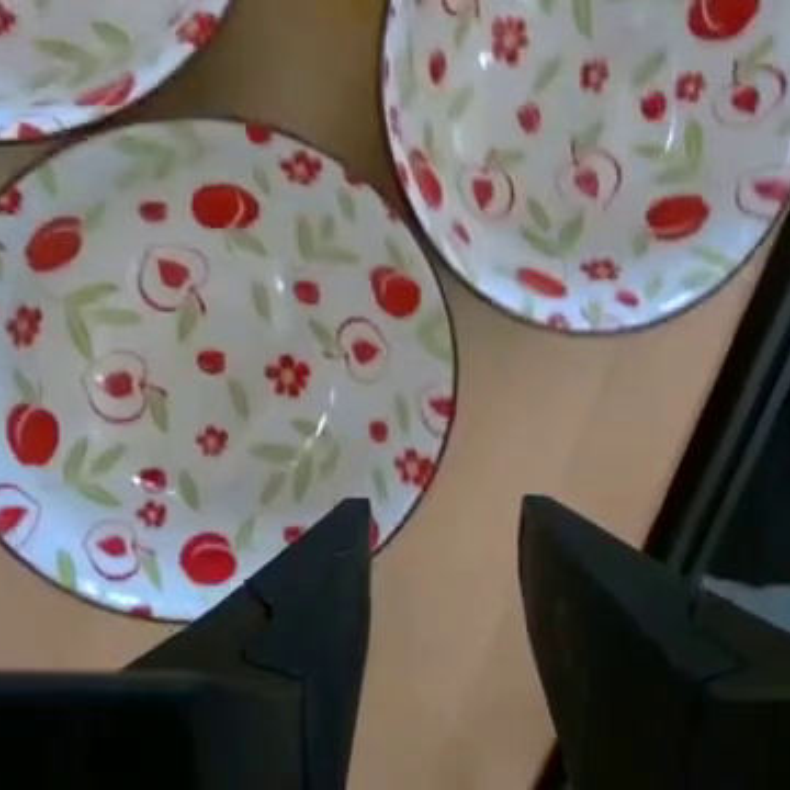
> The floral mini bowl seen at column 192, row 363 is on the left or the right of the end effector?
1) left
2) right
1) left
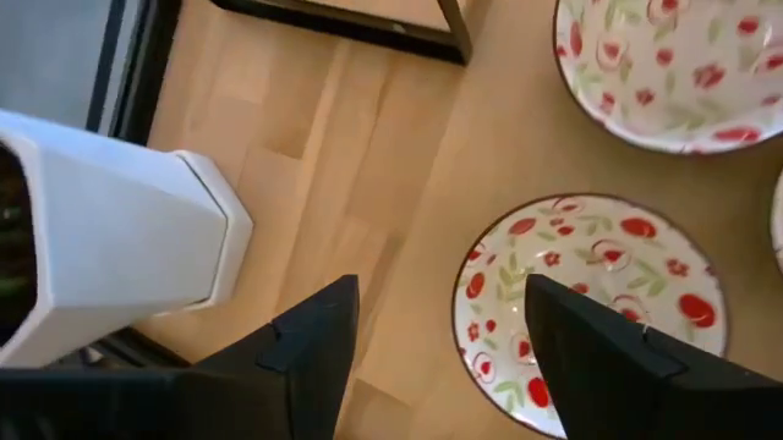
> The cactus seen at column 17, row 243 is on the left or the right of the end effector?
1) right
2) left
2) left
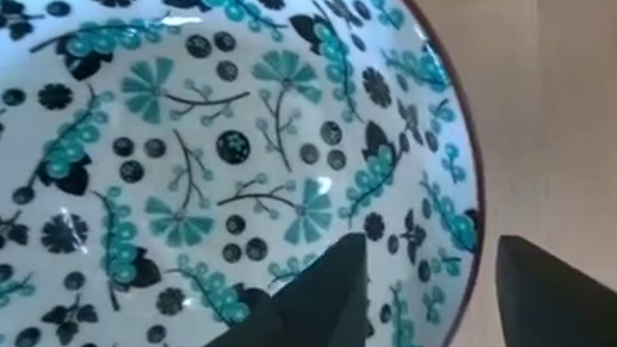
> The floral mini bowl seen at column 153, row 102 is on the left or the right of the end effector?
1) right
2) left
2) left
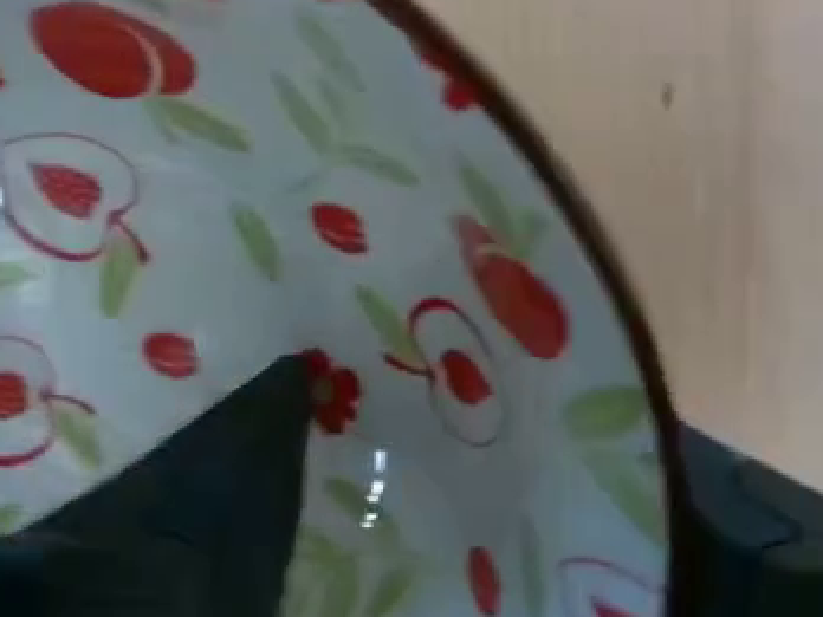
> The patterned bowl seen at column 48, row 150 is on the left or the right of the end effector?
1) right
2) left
2) left
